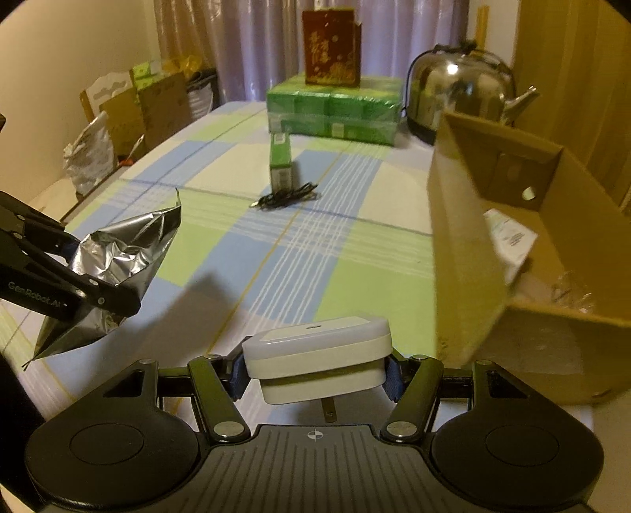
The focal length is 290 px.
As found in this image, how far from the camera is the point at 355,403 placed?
21.8 cm

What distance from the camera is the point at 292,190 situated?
40.2cm

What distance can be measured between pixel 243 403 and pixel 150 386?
16.6 cm

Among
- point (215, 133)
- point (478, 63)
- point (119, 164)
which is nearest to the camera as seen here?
point (478, 63)

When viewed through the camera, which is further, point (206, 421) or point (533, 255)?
point (533, 255)

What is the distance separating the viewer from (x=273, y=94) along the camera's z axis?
19.89 inches

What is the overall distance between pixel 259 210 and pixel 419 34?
1.355m

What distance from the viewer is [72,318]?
12.3 centimetres

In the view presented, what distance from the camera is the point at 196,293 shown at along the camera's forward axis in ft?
0.971

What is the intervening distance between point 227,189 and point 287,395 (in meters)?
0.391

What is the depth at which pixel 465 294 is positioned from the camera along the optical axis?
0.186m

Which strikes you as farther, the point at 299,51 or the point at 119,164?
the point at 299,51

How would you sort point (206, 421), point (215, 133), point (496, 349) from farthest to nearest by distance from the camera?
point (215, 133), point (496, 349), point (206, 421)

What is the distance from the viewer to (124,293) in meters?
0.172

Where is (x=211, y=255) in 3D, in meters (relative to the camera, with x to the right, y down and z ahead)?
(-0.121, -0.021, 0.334)

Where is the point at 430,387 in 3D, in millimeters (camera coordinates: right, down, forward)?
(33, 32, 75)

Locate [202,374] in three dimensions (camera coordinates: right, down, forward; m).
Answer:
(-0.034, 0.031, 0.083)

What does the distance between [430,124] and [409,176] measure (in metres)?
0.183

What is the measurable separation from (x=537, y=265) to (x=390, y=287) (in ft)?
0.720

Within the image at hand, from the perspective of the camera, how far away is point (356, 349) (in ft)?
0.335

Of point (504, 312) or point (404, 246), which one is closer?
point (504, 312)

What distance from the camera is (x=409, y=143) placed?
1.765ft

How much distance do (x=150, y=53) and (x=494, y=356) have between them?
7.637 feet
